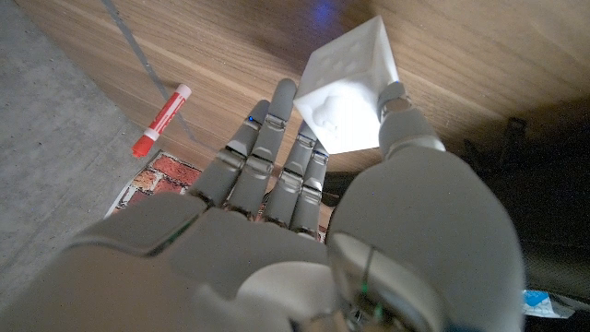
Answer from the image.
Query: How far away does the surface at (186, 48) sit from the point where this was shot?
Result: 247 mm.
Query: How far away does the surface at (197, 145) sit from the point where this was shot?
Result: 534 mm.
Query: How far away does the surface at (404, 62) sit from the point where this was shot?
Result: 161 mm.
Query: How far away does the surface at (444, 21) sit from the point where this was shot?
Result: 132 mm.
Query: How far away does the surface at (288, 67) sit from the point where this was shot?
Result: 211 mm.
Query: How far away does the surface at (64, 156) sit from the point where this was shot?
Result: 473 mm.
